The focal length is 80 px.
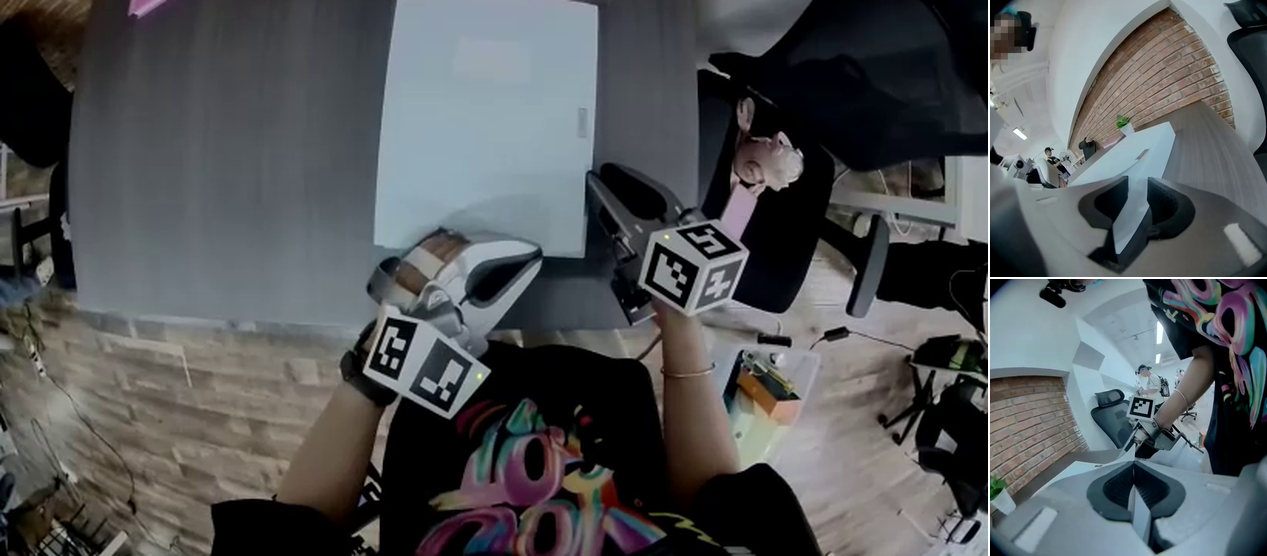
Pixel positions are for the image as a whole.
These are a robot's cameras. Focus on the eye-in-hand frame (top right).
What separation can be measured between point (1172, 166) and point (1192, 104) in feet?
1.549

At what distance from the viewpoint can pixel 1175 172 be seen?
14.1 cm

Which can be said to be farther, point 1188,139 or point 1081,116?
point 1081,116

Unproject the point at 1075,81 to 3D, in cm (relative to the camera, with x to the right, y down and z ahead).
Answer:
(-62.4, -63.9, 74.8)

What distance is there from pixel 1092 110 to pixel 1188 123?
1.144m

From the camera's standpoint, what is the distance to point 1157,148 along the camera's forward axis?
15.7cm

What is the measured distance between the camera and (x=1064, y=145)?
12.015 ft

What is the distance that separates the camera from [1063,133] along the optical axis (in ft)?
8.007

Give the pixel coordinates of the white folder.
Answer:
[1132, 153]

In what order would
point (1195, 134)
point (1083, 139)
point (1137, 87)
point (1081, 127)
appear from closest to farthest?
point (1195, 134), point (1137, 87), point (1081, 127), point (1083, 139)

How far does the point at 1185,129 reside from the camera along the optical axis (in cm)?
24.8

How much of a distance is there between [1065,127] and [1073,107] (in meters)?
1.120

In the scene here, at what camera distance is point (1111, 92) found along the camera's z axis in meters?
0.738

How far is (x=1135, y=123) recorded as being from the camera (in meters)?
0.786

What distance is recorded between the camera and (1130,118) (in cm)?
78.4

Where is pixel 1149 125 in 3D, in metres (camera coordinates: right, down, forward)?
(0.158, -0.095, 0.582)

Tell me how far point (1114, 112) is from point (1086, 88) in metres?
0.425

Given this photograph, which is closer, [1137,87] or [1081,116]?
[1137,87]
